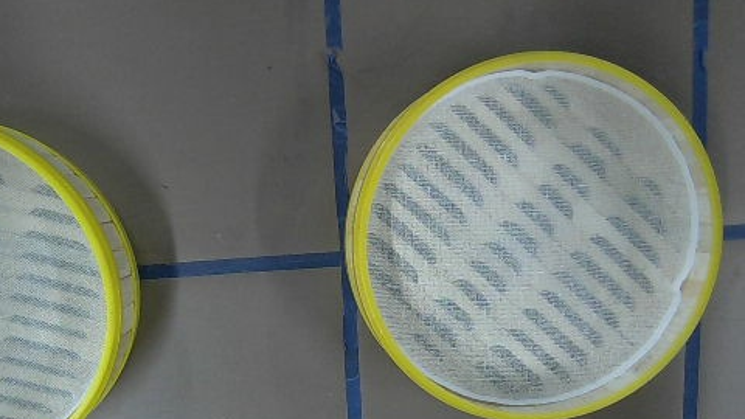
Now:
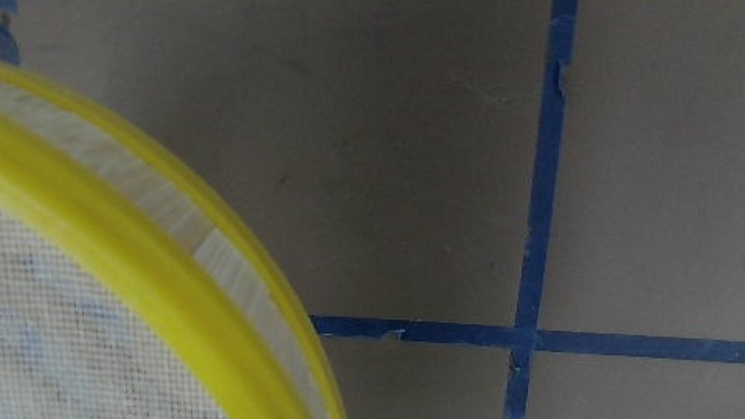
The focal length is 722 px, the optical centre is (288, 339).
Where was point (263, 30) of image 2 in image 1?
[512, 46]
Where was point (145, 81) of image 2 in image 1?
[432, 87]
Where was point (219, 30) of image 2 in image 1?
[483, 49]
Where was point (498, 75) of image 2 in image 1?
[665, 62]
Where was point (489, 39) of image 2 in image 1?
[657, 40]
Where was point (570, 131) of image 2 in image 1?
[712, 93]
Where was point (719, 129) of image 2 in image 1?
out of view
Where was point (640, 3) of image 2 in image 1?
out of view
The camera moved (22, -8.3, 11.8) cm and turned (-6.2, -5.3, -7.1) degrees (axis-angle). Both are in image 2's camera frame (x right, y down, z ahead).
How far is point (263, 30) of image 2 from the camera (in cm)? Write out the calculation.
Match in image 1: (512, 46)
Lens distortion: small
Corrected for the turn = (512, 46) rotated by (6.2, 5.3, 7.1) degrees = (645, -25)
Parallax in x = 645 - 263 = 382 px
Pixels from centre = 645 - 288 = 357 px
Depth = (focal length * move right - pixels from centre * move ahead) / parallax = (722 * 22 - 357 * 11.8) / 382 = (15884 - 4212.6) / 382 = 11671.4 / 382 = 30.6 cm
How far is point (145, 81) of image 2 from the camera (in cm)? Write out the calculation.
Match in image 1: (432, 87)
Lens distortion: small
Corrected for the turn = (432, 87) rotated by (6.2, 5.3, 7.1) degrees = (549, 14)
Parallax in x = 549 - 145 = 404 px
Pixels from centre = 549 - 288 = 261 px
Depth = (focal length * move right - pixels from centre * move ahead) / parallax = (722 * 22 - 261 * 11.8) / 404 = (15884 - 3079.8) / 404 = 12804.2 / 404 = 31.7 cm
